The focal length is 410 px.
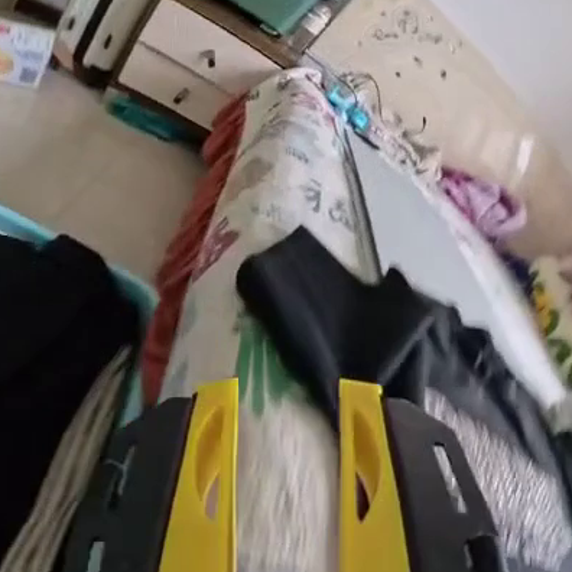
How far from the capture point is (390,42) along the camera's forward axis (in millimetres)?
1622

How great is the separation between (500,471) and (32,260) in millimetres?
562

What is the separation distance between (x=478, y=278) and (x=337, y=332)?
0.87 meters

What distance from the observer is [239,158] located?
757 mm

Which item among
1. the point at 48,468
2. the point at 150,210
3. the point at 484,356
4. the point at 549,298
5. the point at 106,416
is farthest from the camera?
the point at 549,298

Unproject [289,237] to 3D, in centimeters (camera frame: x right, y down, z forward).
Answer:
(0.4, -5.2, 43.9)

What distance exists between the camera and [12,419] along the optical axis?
286 millimetres

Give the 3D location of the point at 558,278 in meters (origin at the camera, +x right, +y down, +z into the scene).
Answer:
(1.204, -0.088, 1.585)

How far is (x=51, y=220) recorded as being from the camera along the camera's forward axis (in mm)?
880

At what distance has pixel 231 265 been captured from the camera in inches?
15.34

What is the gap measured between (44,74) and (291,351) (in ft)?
5.17

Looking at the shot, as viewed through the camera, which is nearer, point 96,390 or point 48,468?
point 48,468

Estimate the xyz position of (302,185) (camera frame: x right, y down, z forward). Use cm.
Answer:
(2.5, -15.3, 61.8)

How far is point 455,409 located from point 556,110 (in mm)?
2133

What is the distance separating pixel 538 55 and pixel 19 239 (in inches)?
87.44

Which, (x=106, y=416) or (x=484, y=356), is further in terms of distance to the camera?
(x=484, y=356)

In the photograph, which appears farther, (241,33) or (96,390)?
(241,33)

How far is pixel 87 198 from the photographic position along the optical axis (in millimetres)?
1009

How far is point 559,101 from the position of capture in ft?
5.72

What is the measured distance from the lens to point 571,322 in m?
1.40

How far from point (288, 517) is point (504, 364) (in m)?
0.51

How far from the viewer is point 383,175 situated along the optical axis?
1.02 meters

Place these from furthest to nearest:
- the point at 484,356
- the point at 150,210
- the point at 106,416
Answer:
the point at 150,210 > the point at 484,356 > the point at 106,416
